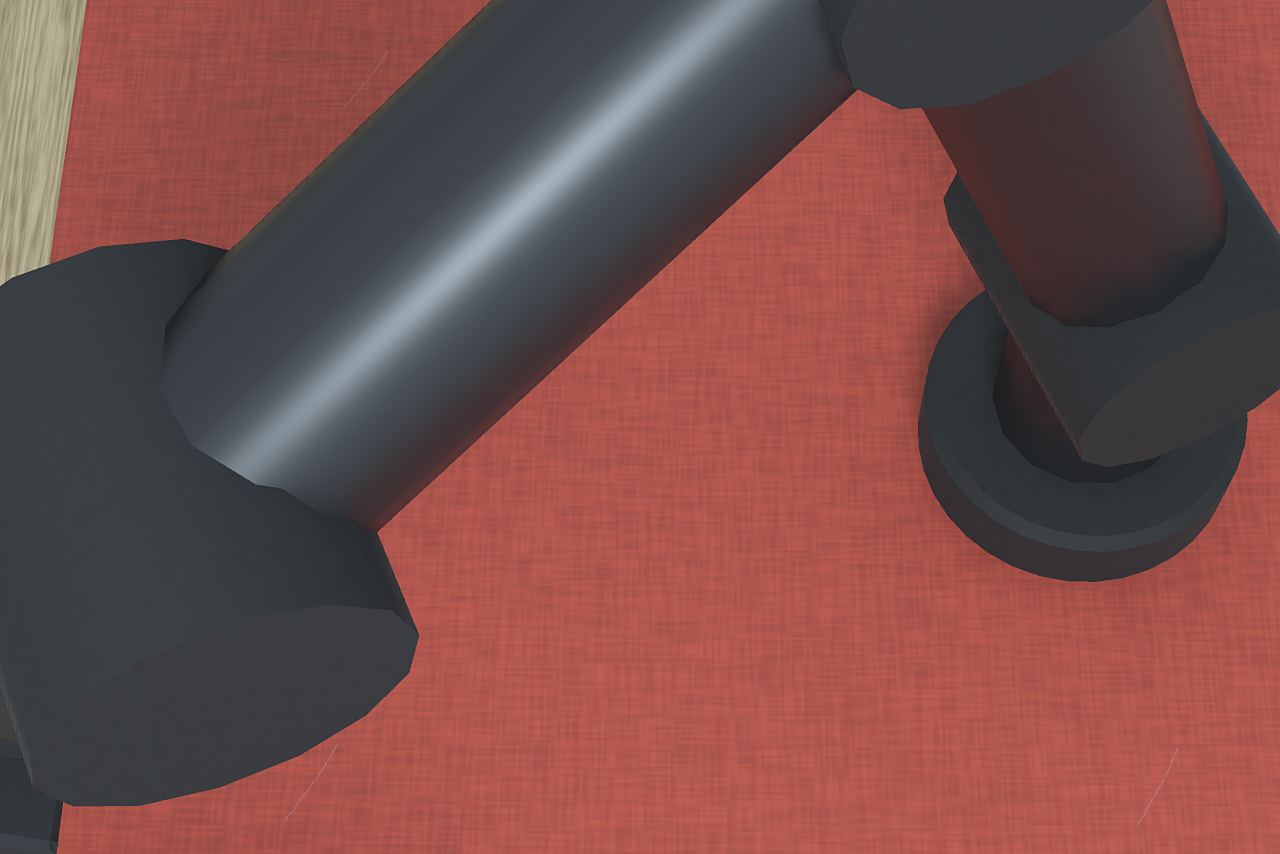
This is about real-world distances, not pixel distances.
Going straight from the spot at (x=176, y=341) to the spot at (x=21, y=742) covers 9 cm.
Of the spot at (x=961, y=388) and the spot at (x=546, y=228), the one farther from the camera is the spot at (x=961, y=388).
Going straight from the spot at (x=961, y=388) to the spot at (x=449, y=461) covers 34 cm.
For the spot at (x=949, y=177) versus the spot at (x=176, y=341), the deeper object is the spot at (x=949, y=177).
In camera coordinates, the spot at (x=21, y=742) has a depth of 48 cm.
